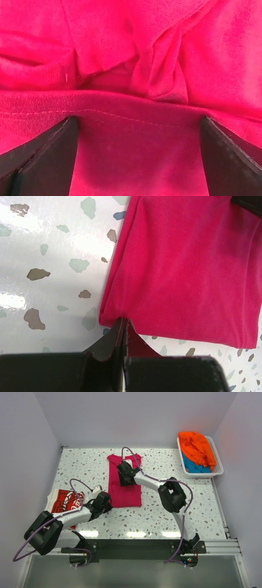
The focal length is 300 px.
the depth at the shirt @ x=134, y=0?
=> Somewhere near 125mm.
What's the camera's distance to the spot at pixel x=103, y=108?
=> Estimated at 148mm.
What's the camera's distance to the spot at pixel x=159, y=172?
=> 161mm, roughly.
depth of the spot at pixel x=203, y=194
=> Estimated at 163mm.
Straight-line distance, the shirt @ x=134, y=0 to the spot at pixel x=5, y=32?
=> 65mm
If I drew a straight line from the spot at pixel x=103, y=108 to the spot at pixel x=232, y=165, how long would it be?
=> Roughly 71mm.
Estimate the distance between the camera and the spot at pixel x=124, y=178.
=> Close to 162mm.
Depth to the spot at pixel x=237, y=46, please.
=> The spot at pixel x=237, y=46 sits about 144mm away.
